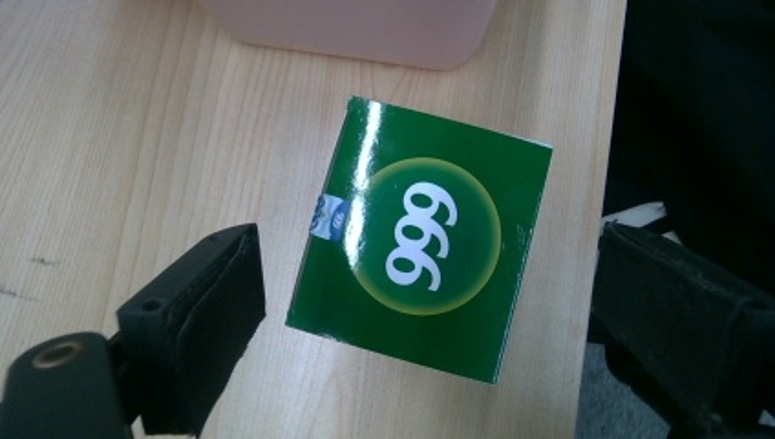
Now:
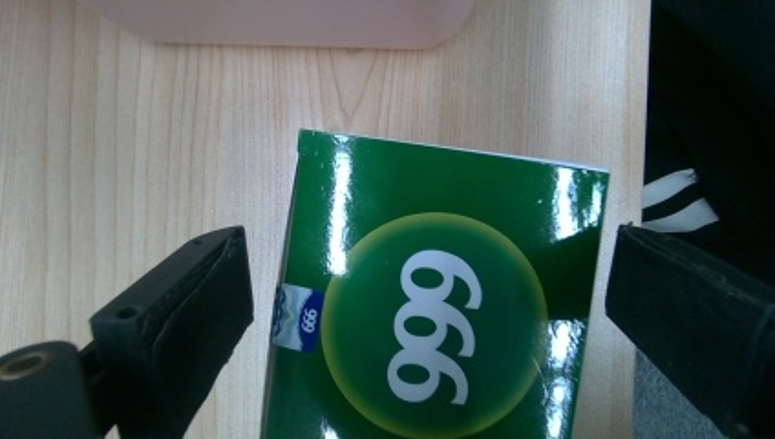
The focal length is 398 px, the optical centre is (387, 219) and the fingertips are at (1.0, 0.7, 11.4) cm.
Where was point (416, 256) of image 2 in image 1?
[416, 185]
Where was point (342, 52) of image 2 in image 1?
[380, 65]
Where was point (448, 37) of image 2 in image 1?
[462, 62]
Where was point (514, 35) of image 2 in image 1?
[512, 68]
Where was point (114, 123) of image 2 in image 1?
[201, 97]
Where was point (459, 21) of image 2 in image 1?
[471, 50]
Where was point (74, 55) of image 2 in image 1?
[181, 45]
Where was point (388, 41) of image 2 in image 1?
[415, 57]
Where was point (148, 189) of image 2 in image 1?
[218, 149]
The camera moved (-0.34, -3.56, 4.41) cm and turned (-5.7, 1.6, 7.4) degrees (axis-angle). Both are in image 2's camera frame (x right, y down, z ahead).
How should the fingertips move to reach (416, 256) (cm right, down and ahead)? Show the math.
In image 1: (416, 185)
Lens distortion: small
Without the rotation = (416, 185) rotated by (5.7, -1.6, -7.4) degrees = (398, 142)
Parallax in y = 142 − 256 = -114 px
Pixels from centre = 142 − 219 = -77 px
Depth = (focal length × move down − pixels from centre × move ahead) ÷ parallax = (398 × (-3.56) − (-77) × 4.41) ÷ (-114) = (-1416.88 − (-339.57)) ÷ (-114) = -1077.31 ÷ (-114) = 9.5 cm
Right of the camera = (x − centre x) × depth ÷ focal length = (416 − 387) × 9.5 ÷ 398 = 0.7 cm
Down from the camera = (y − centre y) × depth ÷ focal length = (256 − 219) × 9.5 ÷ 398 = 0.9 cm
From the fingertips = (right, down, depth) − fingertips = (0.7, 0.9, 9.5) − (1.0, 0.7, 11.4) = (-0.3, 0.2, -1.9) cm
Between the fingers? yes
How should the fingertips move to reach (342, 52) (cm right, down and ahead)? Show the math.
In image 1: (380, 65)
Lens distortion: small
Without the rotation = (380, 65) rotated by (5.7, -1.6, -7.4) degrees = (345, 20)
Parallax in y = 20 − 52 = -32 px
Pixels from centre = 20 − 219 = -199 px
Depth = (focal length × move down − pixels from centre × move ahead) ÷ parallax = (398 × (-3.56) − (-199) × 4.41) ÷ (-32) = (-1416.88 − (-877.59)) ÷ (-32) = -539.29 ÷ (-32) = 16.9 cm
Right of the camera = (x − centre x) × depth ÷ focal length = (342 − 387) × 16.9 ÷ 398 = -1.9 cm
Down from the camera = (y − centre y) × depth ÷ focal length = (52 − 219) × 16.9 ÷ 398 = -7.1 cm
From the fingertips = (right, down, depth) − fingertips = (-1.9, -7.1, 16.9) − (1.0, 0.7, 11.4) = (-2.9, -7.8, 5.5) cm
Between the fingers? no
